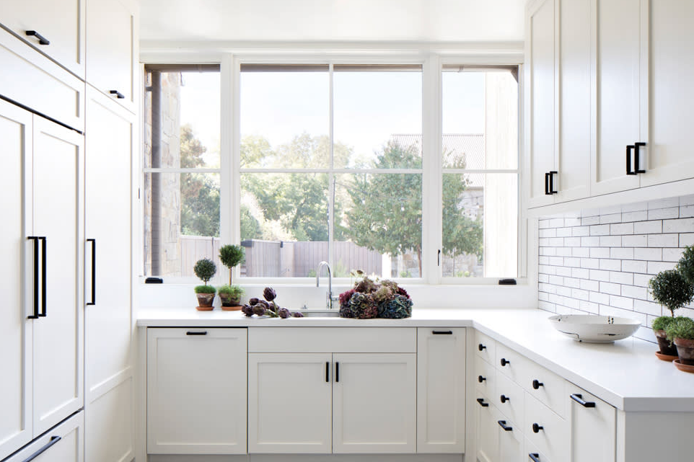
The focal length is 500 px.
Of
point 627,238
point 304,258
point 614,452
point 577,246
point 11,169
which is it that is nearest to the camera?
point 614,452

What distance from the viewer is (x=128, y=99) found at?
2700 mm

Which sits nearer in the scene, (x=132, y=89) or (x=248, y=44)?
(x=132, y=89)

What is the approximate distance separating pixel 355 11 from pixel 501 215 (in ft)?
5.51

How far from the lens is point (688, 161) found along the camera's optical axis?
5.11ft

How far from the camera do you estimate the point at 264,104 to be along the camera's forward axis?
140 inches

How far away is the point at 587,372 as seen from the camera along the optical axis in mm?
1606

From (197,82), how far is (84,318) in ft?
6.54

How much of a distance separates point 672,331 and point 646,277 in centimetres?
67

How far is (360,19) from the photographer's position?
3.10 metres

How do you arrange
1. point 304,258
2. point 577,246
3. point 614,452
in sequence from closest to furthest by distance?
point 614,452, point 577,246, point 304,258

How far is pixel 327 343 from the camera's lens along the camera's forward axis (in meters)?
2.85

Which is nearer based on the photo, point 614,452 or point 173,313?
point 614,452

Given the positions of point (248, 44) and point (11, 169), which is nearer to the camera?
point (11, 169)

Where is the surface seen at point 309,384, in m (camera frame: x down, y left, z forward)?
(0.88, 0.21, 2.84)

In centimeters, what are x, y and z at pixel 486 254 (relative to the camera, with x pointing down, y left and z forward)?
(17, -98, 355)

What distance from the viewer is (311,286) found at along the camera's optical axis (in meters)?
3.37

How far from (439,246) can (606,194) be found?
5.15 ft

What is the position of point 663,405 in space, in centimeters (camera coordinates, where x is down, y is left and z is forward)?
(48, -86, 136)

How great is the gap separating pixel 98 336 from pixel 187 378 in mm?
663

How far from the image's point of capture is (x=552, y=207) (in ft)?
8.29

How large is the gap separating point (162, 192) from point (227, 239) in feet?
1.85

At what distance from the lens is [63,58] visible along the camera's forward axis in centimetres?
201
